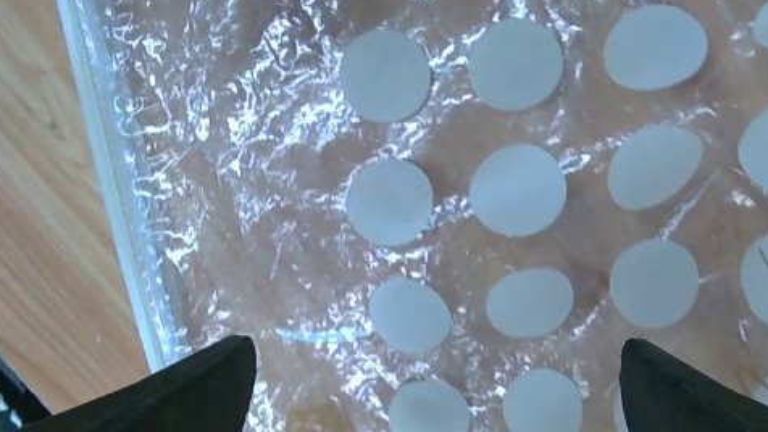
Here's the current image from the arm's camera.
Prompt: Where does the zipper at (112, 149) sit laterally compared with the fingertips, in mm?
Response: left 116

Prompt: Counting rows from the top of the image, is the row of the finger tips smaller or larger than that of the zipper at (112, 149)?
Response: larger

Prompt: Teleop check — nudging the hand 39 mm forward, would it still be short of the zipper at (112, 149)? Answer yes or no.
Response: yes

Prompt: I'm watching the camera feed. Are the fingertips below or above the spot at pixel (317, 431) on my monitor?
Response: above

